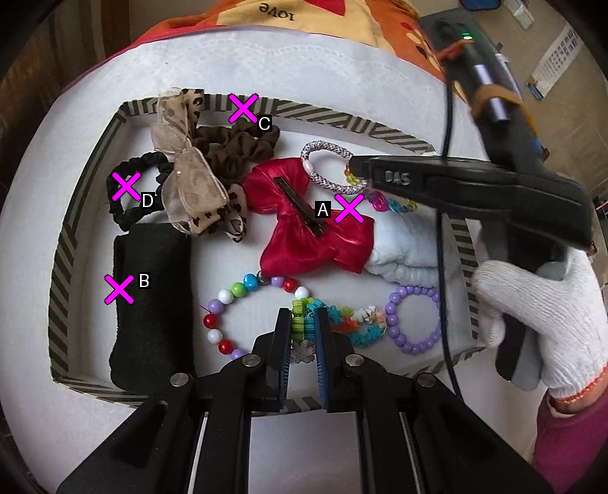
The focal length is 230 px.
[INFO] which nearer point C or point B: point B
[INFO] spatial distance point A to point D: 19.0 centimeters
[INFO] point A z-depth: 19.5 centimeters
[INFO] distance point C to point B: 17.4 centimeters
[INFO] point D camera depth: 14.2 centimeters
